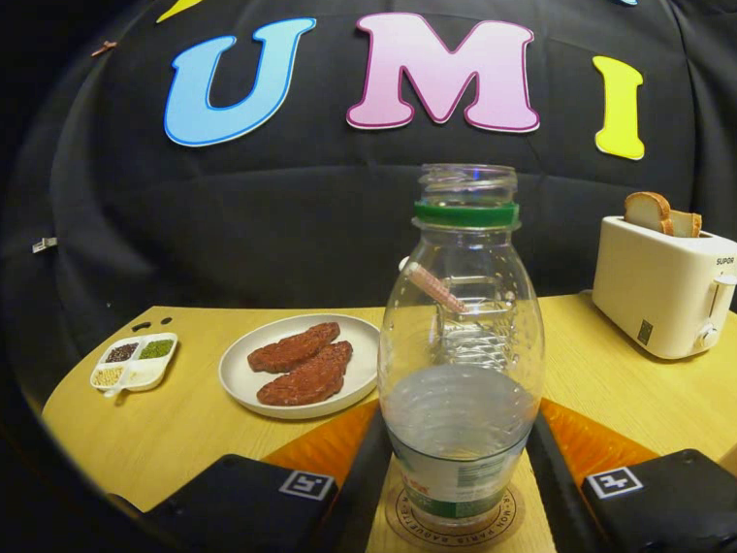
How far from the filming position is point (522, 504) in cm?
13.6

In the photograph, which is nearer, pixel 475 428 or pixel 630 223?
pixel 475 428

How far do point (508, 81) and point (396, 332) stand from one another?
0.58 meters

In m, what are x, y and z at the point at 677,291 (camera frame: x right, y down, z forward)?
(0.299, 0.019, 0.202)

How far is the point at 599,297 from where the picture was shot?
364 mm

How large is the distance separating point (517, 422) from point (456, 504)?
6.2 cm

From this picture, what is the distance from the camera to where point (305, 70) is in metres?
0.43

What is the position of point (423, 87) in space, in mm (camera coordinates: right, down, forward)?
(65, -360, 438)

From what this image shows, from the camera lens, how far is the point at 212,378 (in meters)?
0.33

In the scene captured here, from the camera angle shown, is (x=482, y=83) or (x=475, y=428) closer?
(x=475, y=428)

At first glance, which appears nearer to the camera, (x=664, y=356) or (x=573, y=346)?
(x=664, y=356)

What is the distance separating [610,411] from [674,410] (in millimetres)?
68

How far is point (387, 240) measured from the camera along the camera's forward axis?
1.686ft

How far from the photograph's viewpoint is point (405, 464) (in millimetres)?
106

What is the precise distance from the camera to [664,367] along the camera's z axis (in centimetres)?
21.8

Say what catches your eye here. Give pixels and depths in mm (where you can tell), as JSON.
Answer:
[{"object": "bottle", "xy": [462, 368], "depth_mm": 84}, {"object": "round coaster", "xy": [456, 540]}]

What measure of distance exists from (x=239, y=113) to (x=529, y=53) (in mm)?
554

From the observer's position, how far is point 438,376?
0.09 metres
